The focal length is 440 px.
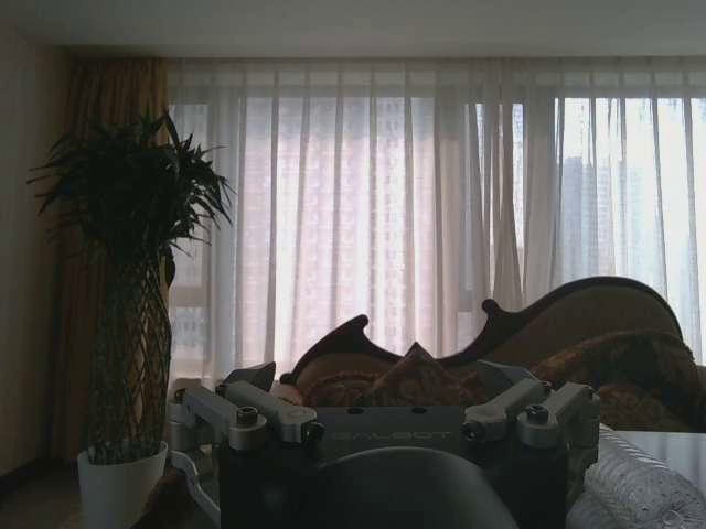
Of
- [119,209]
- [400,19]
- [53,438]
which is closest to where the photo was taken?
[119,209]

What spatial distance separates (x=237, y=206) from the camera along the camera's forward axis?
253.1cm

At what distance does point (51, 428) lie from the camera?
2328 mm

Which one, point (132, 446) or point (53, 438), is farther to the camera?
point (53, 438)

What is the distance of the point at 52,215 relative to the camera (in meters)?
2.336

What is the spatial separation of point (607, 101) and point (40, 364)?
3.496 m

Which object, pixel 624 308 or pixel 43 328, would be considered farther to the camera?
pixel 43 328

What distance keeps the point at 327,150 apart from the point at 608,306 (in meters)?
1.656

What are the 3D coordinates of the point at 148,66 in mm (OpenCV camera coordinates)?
(-1175, -1156, 2449)

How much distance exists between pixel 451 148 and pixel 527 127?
465mm

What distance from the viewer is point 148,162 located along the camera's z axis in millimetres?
1633

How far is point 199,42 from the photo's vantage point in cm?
223.9

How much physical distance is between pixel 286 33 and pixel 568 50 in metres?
1.473

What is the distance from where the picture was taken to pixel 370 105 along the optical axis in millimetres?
2536

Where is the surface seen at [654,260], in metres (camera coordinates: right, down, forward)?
(1.698, -0.053, 2.450)

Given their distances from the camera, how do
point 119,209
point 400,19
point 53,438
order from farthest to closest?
1. point 53,438
2. point 400,19
3. point 119,209

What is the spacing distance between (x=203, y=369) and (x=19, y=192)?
1.299 metres

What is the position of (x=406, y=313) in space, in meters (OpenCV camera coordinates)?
(0.289, 0.247, 2.465)

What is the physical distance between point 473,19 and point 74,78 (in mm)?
2188

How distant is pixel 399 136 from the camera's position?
2523 mm

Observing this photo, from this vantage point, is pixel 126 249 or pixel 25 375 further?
pixel 25 375

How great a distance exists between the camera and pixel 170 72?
2.559m

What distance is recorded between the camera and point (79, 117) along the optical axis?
2425 mm
